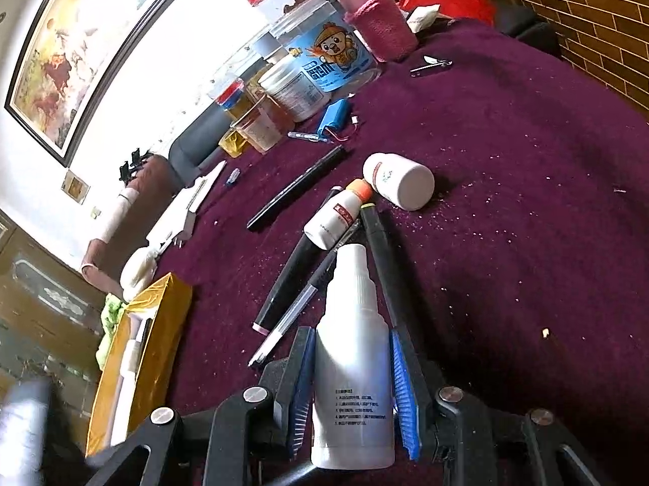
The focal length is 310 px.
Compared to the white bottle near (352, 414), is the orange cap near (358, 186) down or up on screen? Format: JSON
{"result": "up"}
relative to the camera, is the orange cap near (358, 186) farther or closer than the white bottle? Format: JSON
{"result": "farther"}
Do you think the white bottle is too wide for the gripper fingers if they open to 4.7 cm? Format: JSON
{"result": false}
